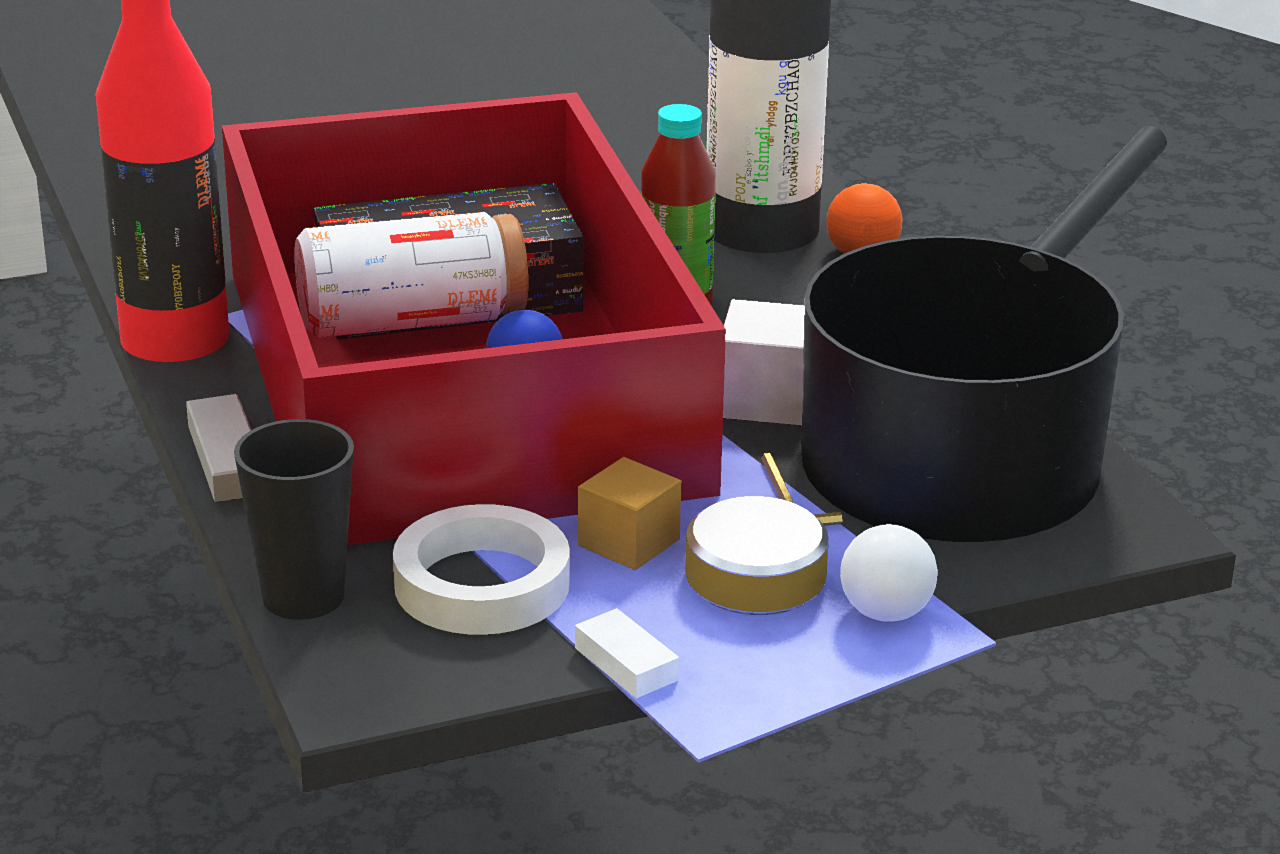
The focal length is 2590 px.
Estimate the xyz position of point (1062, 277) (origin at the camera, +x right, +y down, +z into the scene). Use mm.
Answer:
(276, -98, 1696)

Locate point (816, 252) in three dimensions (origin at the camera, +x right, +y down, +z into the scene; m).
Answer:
(0.133, -0.132, 1.956)

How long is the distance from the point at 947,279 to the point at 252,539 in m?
0.512

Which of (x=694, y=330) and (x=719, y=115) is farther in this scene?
(x=719, y=115)

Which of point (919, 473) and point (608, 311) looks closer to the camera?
point (919, 473)

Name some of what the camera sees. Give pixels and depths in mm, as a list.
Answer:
- cup [297, 513]: 1481 mm

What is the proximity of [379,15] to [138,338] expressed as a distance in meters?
0.662

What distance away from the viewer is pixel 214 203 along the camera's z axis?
176.7 cm

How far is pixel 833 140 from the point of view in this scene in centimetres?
380.6

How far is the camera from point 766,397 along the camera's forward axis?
172.3 centimetres

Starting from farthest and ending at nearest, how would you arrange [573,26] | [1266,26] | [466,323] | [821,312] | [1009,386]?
[1266,26] > [573,26] > [466,323] > [821,312] > [1009,386]

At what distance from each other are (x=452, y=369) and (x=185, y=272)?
0.300 metres

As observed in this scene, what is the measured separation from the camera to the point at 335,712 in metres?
1.449

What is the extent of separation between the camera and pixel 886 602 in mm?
1499

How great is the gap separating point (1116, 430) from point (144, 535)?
114.1cm

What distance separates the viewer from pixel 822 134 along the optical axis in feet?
6.358

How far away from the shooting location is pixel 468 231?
1730mm

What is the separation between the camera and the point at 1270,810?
97.11 inches
